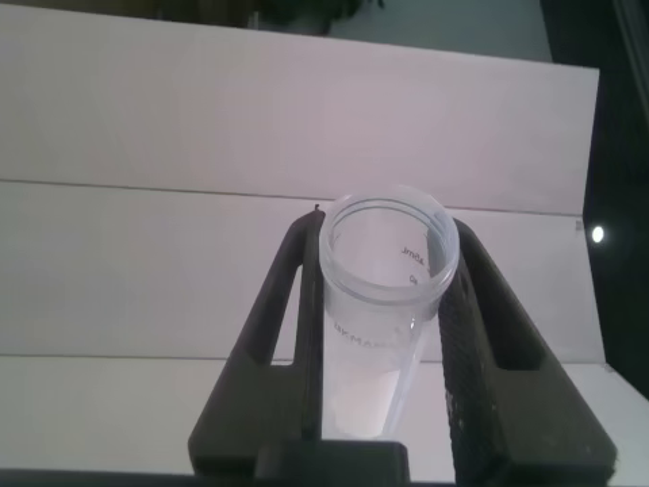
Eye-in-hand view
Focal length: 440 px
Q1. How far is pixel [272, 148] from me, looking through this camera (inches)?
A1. 43.6 in

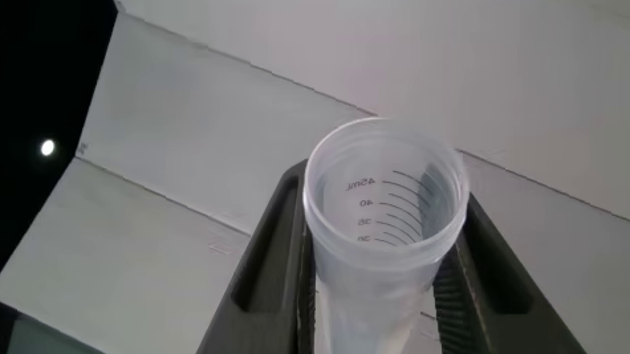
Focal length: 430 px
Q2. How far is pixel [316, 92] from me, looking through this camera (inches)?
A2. 41.8 in

